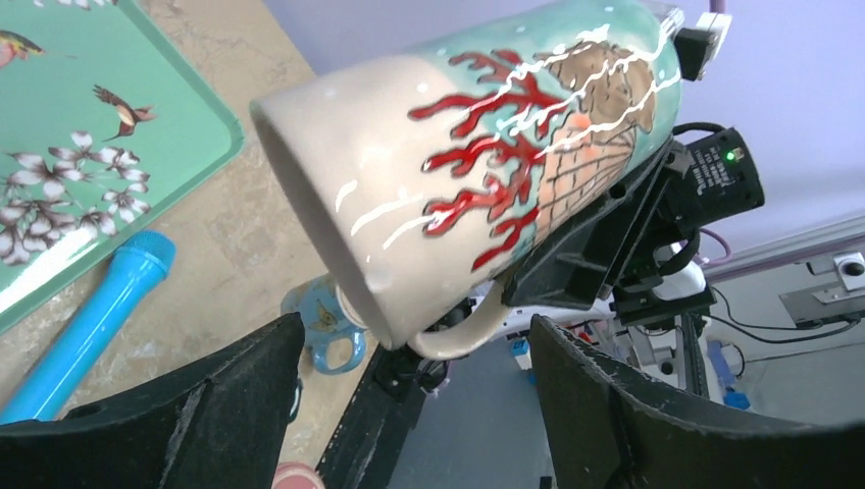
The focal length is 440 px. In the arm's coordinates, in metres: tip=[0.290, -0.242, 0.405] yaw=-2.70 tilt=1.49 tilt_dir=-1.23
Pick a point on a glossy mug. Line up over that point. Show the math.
Glossy mug: at (446, 147)
Where the gripper would land: (59, 450)
Offset right in the image ≈ -0.041 m (measured parallel to the ground, though from here the point appears right of the landing spot)
Offset up in the image ≈ 0.019 m
Image right, in the arm's axes = (cos(yaw), sin(yaw)) = (cos(-2.70), sin(-2.70)) = (-0.904, -0.427)
Image up, in the arm's axes = (-sin(yaw), cos(yaw)) = (0.427, -0.904)
Move = offset right × image right + offset up × image up = -0.041 × (-0.904, -0.427) + 0.019 × (0.427, -0.904) = (0.045, 0.000) m
Target = tip + move = (0.290, -0.242) + (0.045, 0.000) = (0.335, -0.242) m
Length of the move = √(0.045² + 0.000²) = 0.045 m
Lined up before moving (within 0.02 m)? 0.045 ≥ 0.02, so no
